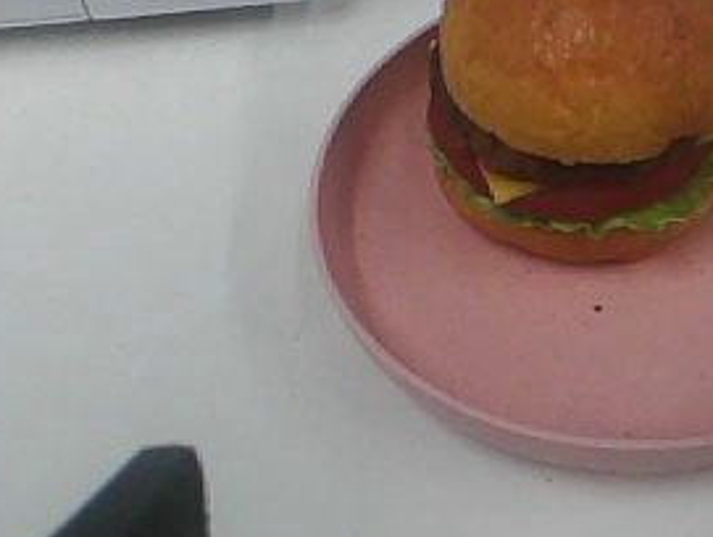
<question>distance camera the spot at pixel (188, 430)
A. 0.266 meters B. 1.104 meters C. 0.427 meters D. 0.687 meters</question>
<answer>C</answer>
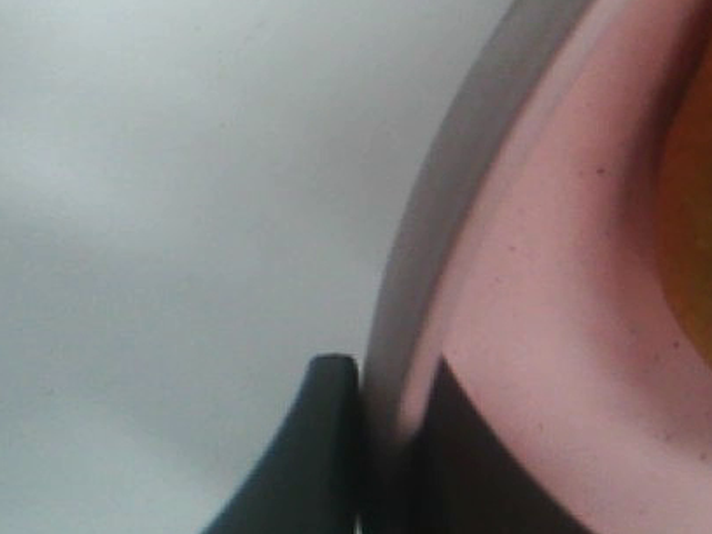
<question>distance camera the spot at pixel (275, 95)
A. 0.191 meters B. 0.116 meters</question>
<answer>A</answer>
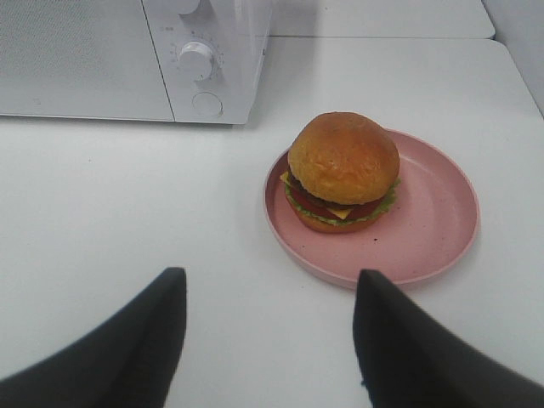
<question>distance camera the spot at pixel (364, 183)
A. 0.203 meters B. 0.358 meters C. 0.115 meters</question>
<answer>B</answer>
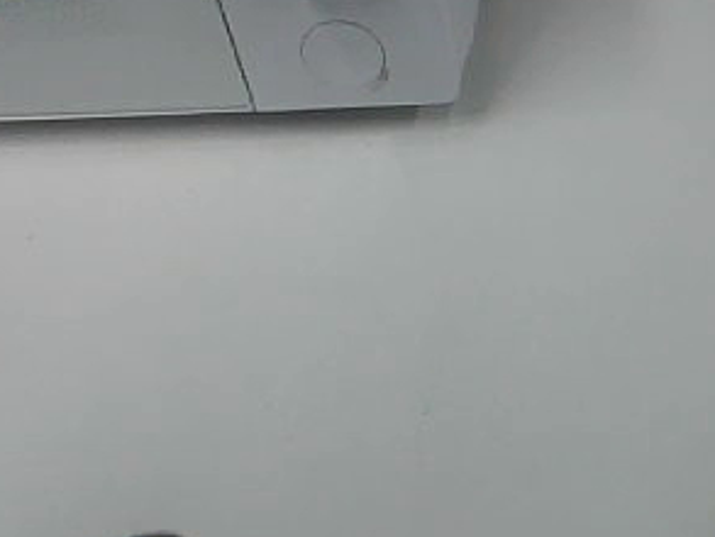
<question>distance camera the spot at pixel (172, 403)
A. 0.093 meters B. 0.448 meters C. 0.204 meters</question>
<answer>B</answer>
